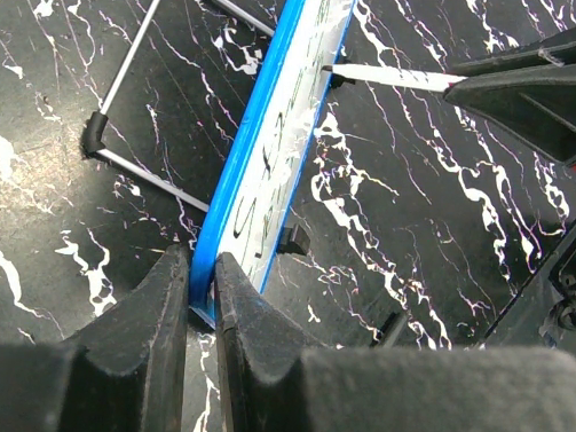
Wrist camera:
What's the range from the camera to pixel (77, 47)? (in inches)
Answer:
~11.9 in
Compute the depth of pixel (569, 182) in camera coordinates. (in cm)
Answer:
~59.1 cm
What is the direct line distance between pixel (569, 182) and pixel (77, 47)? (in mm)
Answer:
~532 mm
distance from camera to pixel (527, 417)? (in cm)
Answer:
~3.4 cm
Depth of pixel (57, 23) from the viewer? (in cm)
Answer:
~29.5 cm
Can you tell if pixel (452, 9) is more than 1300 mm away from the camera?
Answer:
No
